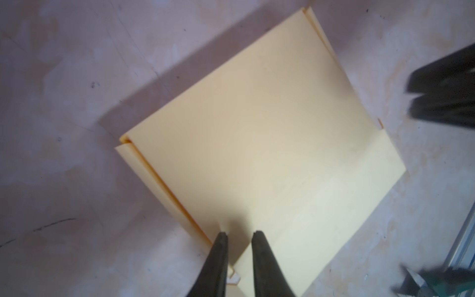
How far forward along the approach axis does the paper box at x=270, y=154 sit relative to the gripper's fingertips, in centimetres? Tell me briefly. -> The paper box: 3.2 centimeters.
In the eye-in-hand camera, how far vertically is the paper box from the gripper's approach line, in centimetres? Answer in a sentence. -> Shift 3.6 centimeters up to line up.
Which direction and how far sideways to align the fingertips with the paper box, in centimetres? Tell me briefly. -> Just about 2.0 centimeters to the right.
